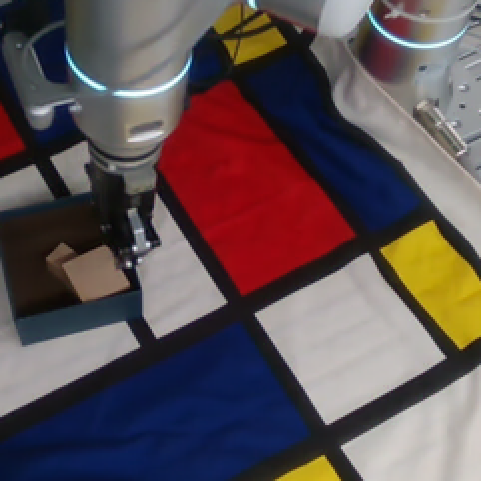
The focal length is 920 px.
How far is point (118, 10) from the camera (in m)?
0.630
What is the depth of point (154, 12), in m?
0.634
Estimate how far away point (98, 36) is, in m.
0.658
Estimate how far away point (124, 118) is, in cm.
73.0
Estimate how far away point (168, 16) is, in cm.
64.4
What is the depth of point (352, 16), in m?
0.690
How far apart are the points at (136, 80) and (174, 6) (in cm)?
7.3
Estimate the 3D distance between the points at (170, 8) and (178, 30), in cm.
2.8
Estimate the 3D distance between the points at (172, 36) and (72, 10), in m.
0.074
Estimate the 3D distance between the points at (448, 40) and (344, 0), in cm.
45.3
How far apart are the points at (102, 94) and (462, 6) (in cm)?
51.0
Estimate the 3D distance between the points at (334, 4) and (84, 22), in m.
0.185
